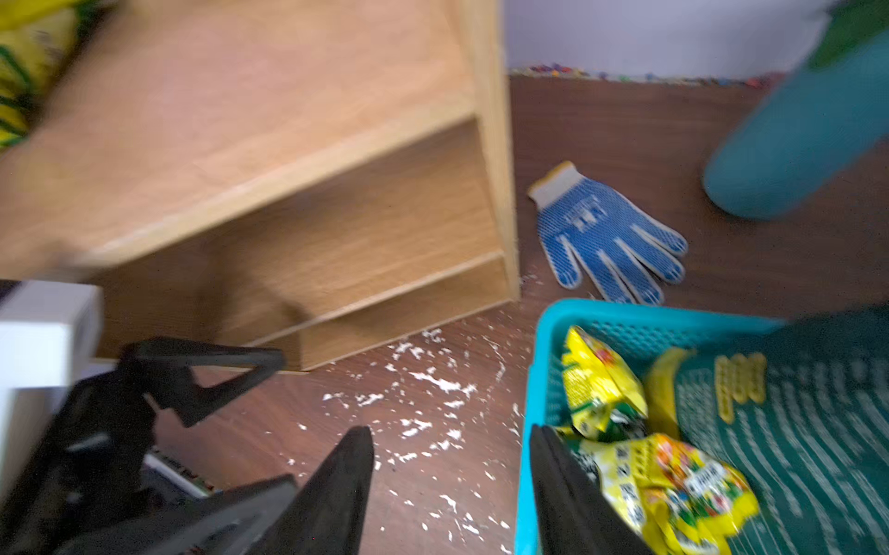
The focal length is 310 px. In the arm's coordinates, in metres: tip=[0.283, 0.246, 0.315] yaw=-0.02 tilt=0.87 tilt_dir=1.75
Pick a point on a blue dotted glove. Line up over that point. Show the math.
Blue dotted glove: at (594, 228)
Spot straight below the gripper: (502, 418)
Error right in the image ~ 0.134 m
Error up in the image ~ 0.219 m
Image right, in the arm's axes = (cos(yaw), sin(yaw)) = (cos(-0.02), sin(-0.02)) = (1.000, -0.020)
Image up, in the arm's axes = (-sin(yaw), cos(yaw)) = (0.020, 1.000)
Move = error right * image right + error up * image up = 0.134 * (1.000, -0.020) + 0.219 * (0.020, 1.000) = (0.138, 0.216) m
New position = tip + move = (0.283, 0.246) + (0.138, 0.216) = (0.421, 0.462) m
Distance to move = sqrt(0.138**2 + 0.216**2) = 0.256 m
Lined up to begin with (within 0.02 m)? 0.256 >= 0.02, so no
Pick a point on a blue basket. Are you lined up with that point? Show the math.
Blue basket: at (640, 330)
Spot straight below the gripper: (502, 418)
Error right in the image ~ 0.137 m
Error up in the image ~ 0.075 m
Image right, in the arm's axes = (cos(yaw), sin(yaw)) = (cos(-0.02), sin(-0.02)) = (1.000, -0.020)
Image up, in the arm's axes = (-sin(yaw), cos(yaw)) = (0.020, 1.000)
Move = error right * image right + error up * image up = 0.137 * (1.000, -0.020) + 0.075 * (0.020, 1.000) = (0.139, 0.072) m
New position = tip + move = (0.283, 0.246) + (0.139, 0.072) = (0.422, 0.318) m
Distance to move = sqrt(0.139**2 + 0.072**2) = 0.157 m
Lined up (within 0.02 m)? 0.157 >= 0.02, so no
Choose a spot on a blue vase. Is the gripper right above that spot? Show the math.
Blue vase: at (779, 172)
Spot straight below the gripper: (502, 418)
Error right in the image ~ 0.289 m
Error up in the image ~ 0.216 m
Image right, in the arm's axes = (cos(yaw), sin(yaw)) = (cos(-0.02), sin(-0.02)) = (1.000, -0.020)
Image up, in the arm's axes = (-sin(yaw), cos(yaw)) = (0.020, 1.000)
Move = error right * image right + error up * image up = 0.289 * (1.000, -0.020) + 0.216 * (0.020, 1.000) = (0.293, 0.210) m
New position = tip + move = (0.283, 0.246) + (0.293, 0.210) = (0.576, 0.456) m
Distance to move = sqrt(0.293**2 + 0.210**2) = 0.360 m
Lined up (within 0.02 m)? 0.360 >= 0.02, so no
